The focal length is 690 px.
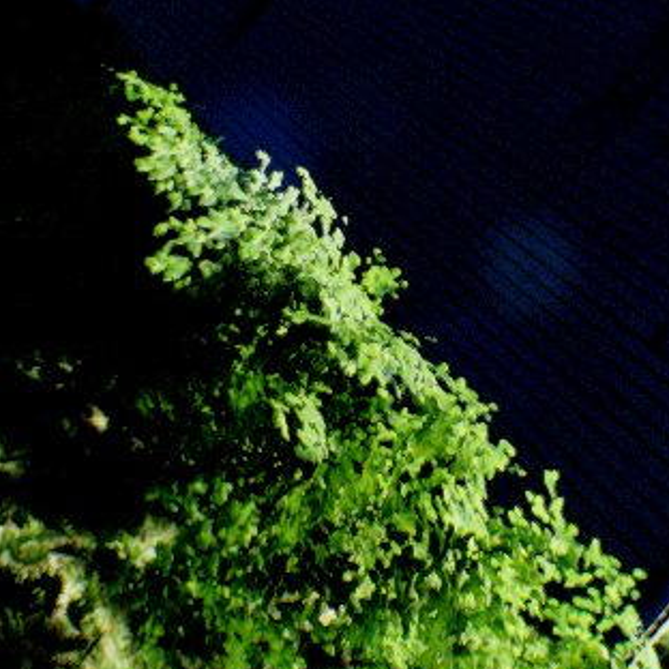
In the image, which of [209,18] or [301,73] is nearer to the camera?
[301,73]

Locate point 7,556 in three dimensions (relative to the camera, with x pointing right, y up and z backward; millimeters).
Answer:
(-1104, -723, -2667)

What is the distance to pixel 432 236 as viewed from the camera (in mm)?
7113

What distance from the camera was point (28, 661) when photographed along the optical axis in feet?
7.98

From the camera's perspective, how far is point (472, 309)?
21.9 ft

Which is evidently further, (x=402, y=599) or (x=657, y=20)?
(x=657, y=20)

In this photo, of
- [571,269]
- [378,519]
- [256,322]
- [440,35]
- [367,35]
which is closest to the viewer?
[256,322]

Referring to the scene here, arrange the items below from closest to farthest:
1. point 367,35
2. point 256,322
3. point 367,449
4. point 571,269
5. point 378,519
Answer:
point 367,449 < point 256,322 < point 378,519 < point 571,269 < point 367,35

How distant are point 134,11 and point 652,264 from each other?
31.6ft

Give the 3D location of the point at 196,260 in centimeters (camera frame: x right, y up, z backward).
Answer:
(-57, 34, -297)

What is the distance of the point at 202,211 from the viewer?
127 inches

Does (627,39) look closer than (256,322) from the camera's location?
No

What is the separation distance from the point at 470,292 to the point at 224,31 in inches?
237

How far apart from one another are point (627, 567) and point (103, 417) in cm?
414

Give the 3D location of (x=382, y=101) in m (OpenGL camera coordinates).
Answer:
(0.58, 2.84, -7.92)

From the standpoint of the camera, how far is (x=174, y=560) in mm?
2827

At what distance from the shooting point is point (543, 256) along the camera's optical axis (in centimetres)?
639

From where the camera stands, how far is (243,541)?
2.68m

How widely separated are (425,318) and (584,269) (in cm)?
165

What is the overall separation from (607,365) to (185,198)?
13.7 feet

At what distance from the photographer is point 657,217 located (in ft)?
19.3

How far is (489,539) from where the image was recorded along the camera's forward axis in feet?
7.19

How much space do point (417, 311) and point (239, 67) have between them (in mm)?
4877
